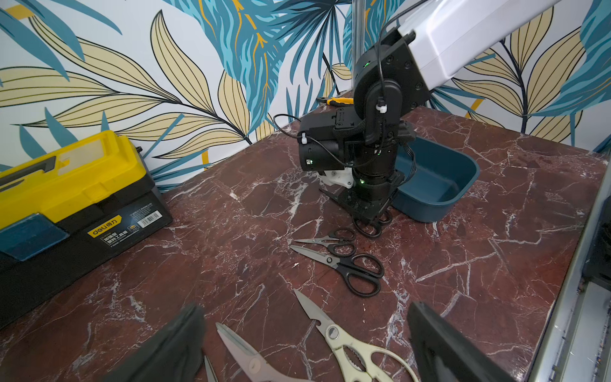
The along-axis distance from the fingertips to the black scissors at (342,235) works out to 10.6 in.
To grasp the black scissors at (342,235), the jaws have to slide right.
